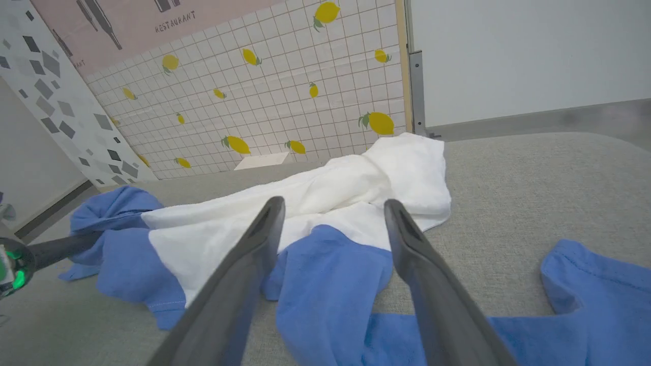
Of the surface at column 109, row 184 and the wood-framed lemon-tile backdrop at column 284, row 91, the one sitting further away is the surface at column 109, row 184.
The real-world distance between the restaurant poster at column 127, row 23 and the wood-framed lemon-tile backdrop at column 284, row 91 is approximately 57.9 centimeters.
The restaurant poster at column 127, row 23 sits 81.5 centimeters from the camera.
In this image, the depth of the surface at column 114, row 105 is roughly 104.2 centimeters.
Comparing the surface at column 108, row 53 and the surface at column 226, row 272, the smaller distance from the camera belongs to the surface at column 226, row 272.
From the surface at column 453, row 22 to the surface at column 318, row 347 it is 98.0 centimeters.
From the camera's viewpoint, the closer of the surface at column 318, row 347 and the surface at column 453, row 22 is the surface at column 318, row 347.
The camera sees the surface at column 170, row 66 at a depth of 88.2 centimeters.
